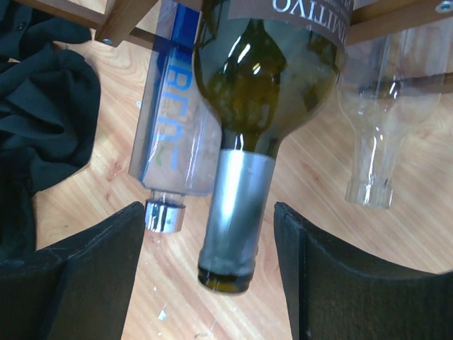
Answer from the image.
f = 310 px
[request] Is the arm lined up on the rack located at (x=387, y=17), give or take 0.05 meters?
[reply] No
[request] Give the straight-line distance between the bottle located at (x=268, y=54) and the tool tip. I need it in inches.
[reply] 3.0
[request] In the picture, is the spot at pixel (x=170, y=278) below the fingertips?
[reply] Yes
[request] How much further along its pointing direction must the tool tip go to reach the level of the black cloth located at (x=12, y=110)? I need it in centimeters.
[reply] 17.2
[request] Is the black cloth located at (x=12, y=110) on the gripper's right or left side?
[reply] left
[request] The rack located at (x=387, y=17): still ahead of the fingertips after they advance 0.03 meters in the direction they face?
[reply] Yes
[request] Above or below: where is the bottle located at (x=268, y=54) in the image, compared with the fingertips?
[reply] Above
